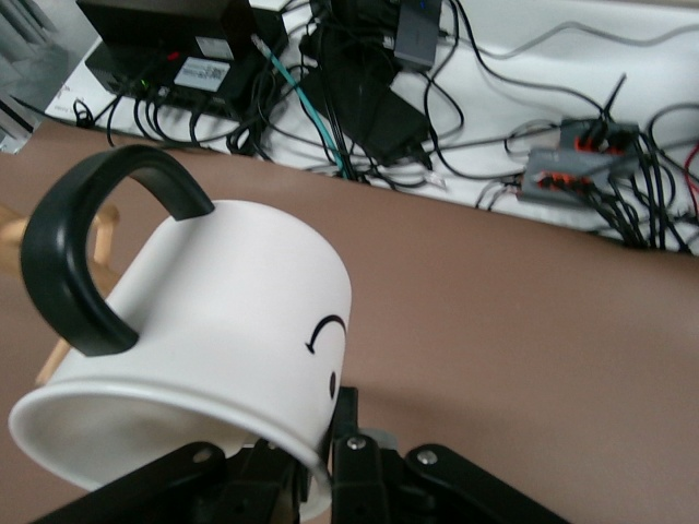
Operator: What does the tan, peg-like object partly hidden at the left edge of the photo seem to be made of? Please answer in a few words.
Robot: Wood
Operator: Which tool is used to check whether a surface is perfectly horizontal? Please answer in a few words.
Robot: A spirit level
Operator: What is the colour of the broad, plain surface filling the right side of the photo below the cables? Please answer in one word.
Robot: Brown
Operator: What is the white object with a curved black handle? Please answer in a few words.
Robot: A mug
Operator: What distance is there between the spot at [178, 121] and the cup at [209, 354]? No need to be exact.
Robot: 63 cm
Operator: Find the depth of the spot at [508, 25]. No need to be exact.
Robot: 66 cm
